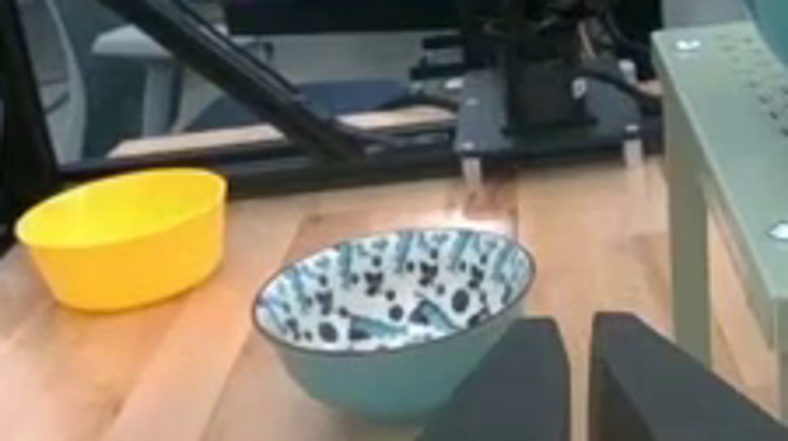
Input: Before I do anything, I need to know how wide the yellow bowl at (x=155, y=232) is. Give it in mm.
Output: 103
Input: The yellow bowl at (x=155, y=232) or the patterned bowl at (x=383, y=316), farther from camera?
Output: yellow bowl
